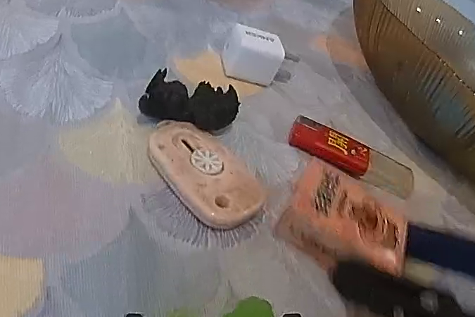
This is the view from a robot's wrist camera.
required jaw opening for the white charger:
1.3 inches.
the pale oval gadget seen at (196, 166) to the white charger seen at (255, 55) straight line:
3.8 inches.
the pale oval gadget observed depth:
6.9 inches.
